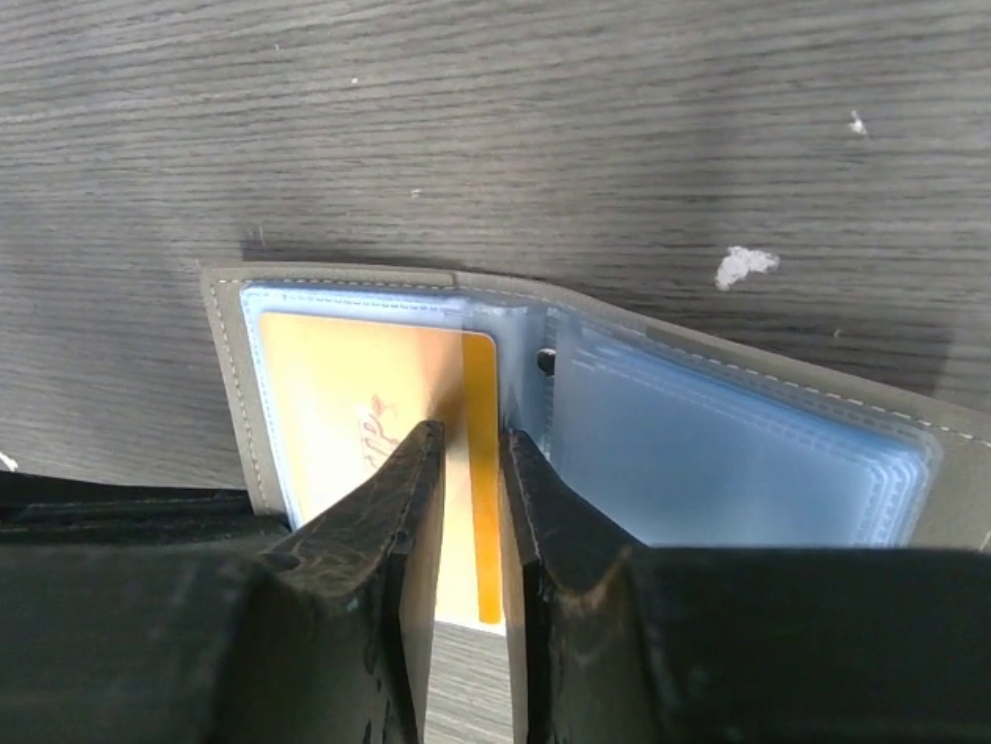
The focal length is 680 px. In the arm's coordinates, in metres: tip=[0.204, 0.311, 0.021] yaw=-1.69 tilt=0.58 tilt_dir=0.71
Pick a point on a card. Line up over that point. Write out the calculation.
Card: at (364, 377)
Spot straight below the gripper: (468, 445)
Offset right in the image ≈ -0.022 m
Offset up in the image ≈ 0.015 m
Image right, in the arm's axes = (cos(yaw), sin(yaw)) = (cos(-1.69), sin(-1.69)) = (-0.119, -0.993)
Image up, in the arm's axes = (-sin(yaw), cos(yaw)) = (0.993, -0.119)
Move = offset right * image right + offset up * image up = -0.022 * (-0.119, -0.993) + 0.015 * (0.993, -0.119) = (0.018, 0.020) m
Goal = tip + move = (0.204, 0.311) + (0.018, 0.020) = (0.222, 0.331) m
Length of the move = sqrt(0.018^2 + 0.020^2) = 0.027 m
Already lined up (within 0.02 m)? 0.027 >= 0.02, so no
